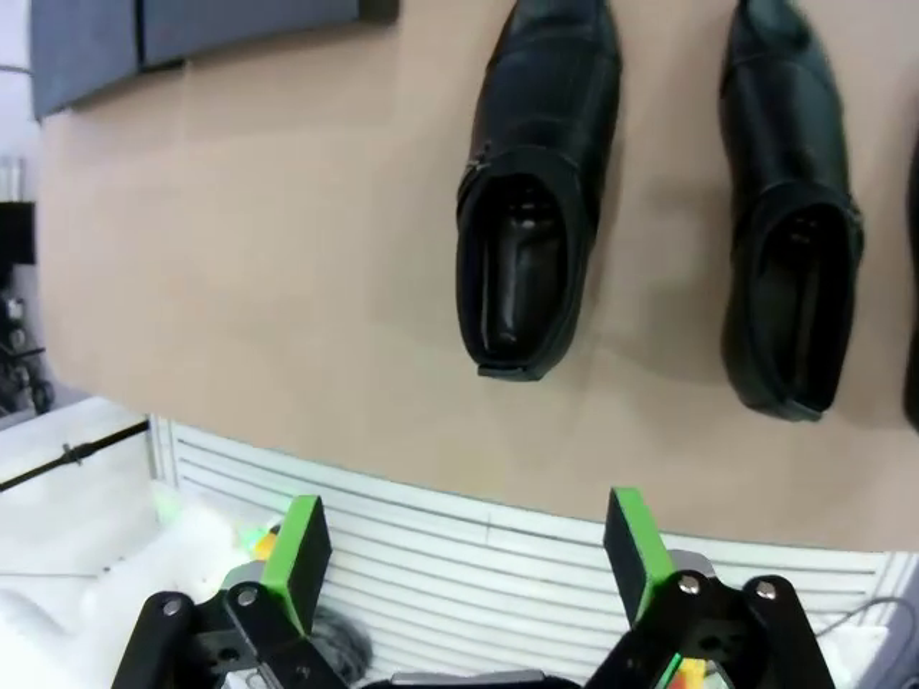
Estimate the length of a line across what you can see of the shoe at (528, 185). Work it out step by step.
Actual size ≈ 7.3 cm
Edges: (466, 174), (600, 198)
Apparent size = sqrt((600 - 466)^2 + (198 - 174)^2) = 136 px
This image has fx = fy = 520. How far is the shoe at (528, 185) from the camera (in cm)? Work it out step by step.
Depth = focal length * actual size / apparent size = 520 * 7.3 / 136 = 27.9 cm
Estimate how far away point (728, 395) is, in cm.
32.6
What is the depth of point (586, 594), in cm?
54.0
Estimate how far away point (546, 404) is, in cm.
36.6
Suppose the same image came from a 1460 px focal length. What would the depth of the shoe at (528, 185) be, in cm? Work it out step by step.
Depth = focal length * actual size / apparent size = 1460 * 7.3 / 136 = 78.4 cm
